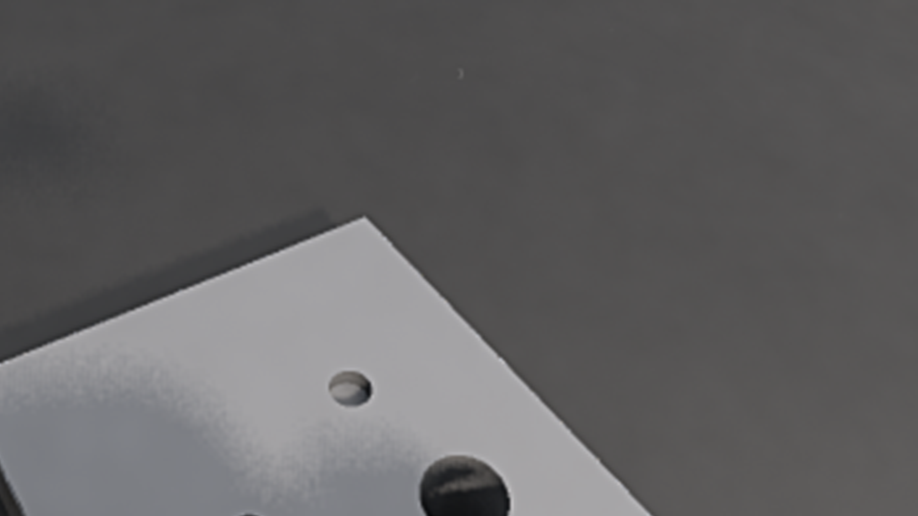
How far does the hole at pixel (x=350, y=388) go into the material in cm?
0.5 cm
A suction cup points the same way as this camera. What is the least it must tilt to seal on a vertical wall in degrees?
44°
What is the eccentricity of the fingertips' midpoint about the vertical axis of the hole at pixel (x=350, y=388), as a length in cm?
4.7 cm
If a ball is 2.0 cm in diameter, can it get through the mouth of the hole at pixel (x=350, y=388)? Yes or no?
no
